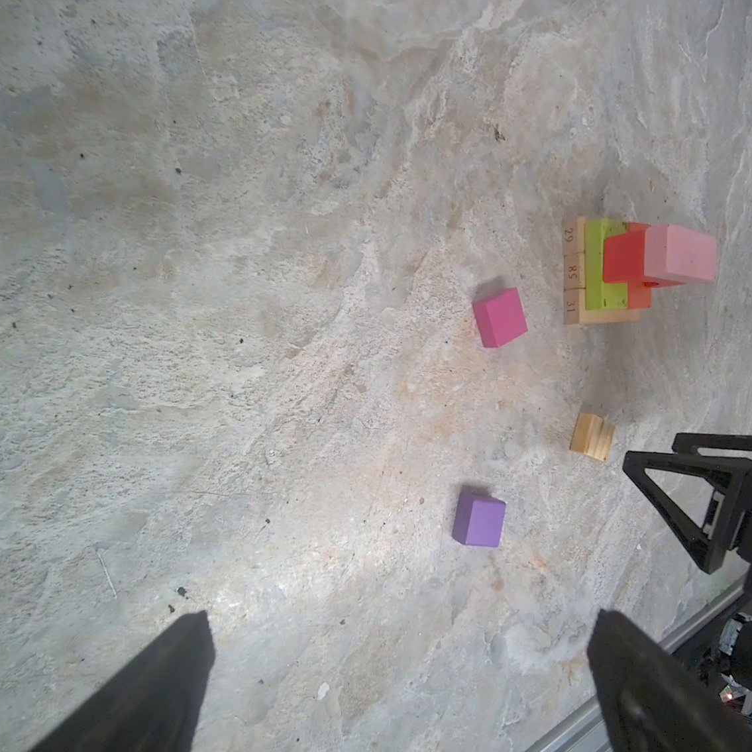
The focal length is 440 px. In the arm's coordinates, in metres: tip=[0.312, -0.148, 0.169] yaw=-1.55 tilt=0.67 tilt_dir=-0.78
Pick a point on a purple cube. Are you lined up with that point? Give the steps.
Purple cube: at (479, 513)
Where the gripper would land if it went straight down: (243, 481)
Offset right in the image ≈ 0.147 m
Offset up in the image ≈ -0.035 m
Image right, in the arm's axes = (cos(yaw), sin(yaw)) = (cos(-1.55), sin(-1.55)) = (0.021, -1.000)
Image up, in the arm's axes = (-sin(yaw), cos(yaw)) = (1.000, 0.021)
Move = offset right × image right + offset up × image up = 0.147 × (0.021, -1.000) + (-0.035) × (1.000, 0.021) = (-0.032, -0.148) m
New position = tip + move = (0.312, -0.148) + (-0.032, -0.148) = (0.280, -0.296) m
Distance to move = √((-0.032)² + (-0.148)²) = 0.151 m
Lined up (within 0.02 m)? 0.151 ≥ 0.02, so no
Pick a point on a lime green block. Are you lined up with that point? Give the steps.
Lime green block: at (607, 295)
Where the gripper would land if it went straight down: (243, 481)
Offset right in the image ≈ 0.250 m
Offset up in the image ≈ 0.106 m
Image right, in the arm's axes = (cos(yaw), sin(yaw)) = (cos(-1.55), sin(-1.55)) = (0.021, -1.000)
Image up, in the arm's axes = (-sin(yaw), cos(yaw)) = (1.000, 0.021)
Move = offset right × image right + offset up × image up = 0.250 × (0.021, -1.000) + 0.106 × (1.000, 0.021) = (0.111, -0.248) m
New position = tip + move = (0.312, -0.148) + (0.111, -0.248) = (0.423, -0.396) m
Distance to move = √(0.111² + (-0.248)²) = 0.272 m
Lined up (within 0.02 m)? 0.272 ≥ 0.02, so no
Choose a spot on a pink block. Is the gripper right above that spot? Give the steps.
Pink block: at (501, 317)
Where the gripper would land if it went straight down: (243, 481)
Offset right in the image ≈ 0.161 m
Offset up in the image ≈ 0.087 m
Image right, in the arm's axes = (cos(yaw), sin(yaw)) = (cos(-1.55), sin(-1.55)) = (0.021, -1.000)
Image up, in the arm's axes = (-sin(yaw), cos(yaw)) = (1.000, 0.021)
Move = offset right × image right + offset up × image up = 0.161 × (0.021, -1.000) + 0.087 × (1.000, 0.021) = (0.090, -0.159) m
New position = tip + move = (0.312, -0.148) + (0.090, -0.159) = (0.402, -0.307) m
Distance to move = √(0.090² + (-0.159)²) = 0.183 m
Lined up (within 0.02 m)? 0.183 ≥ 0.02, so no
